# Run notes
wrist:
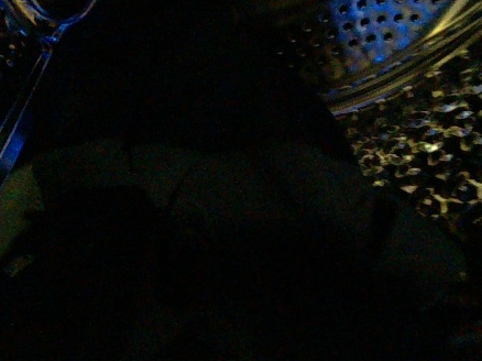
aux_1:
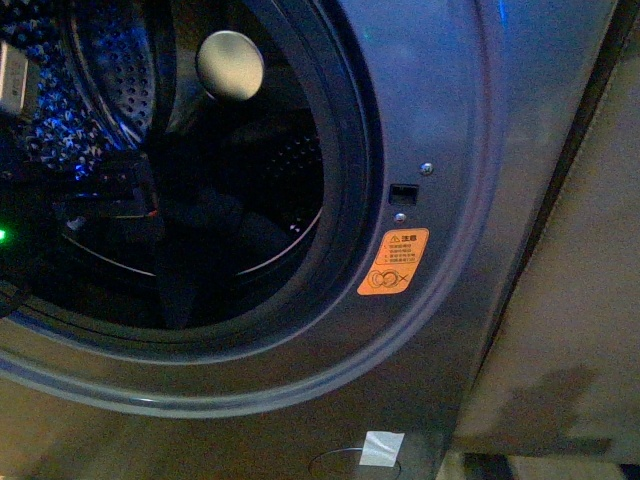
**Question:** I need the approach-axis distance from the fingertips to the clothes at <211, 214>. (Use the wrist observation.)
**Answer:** ~9.5 cm

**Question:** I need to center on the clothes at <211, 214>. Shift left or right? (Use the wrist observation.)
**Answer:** left

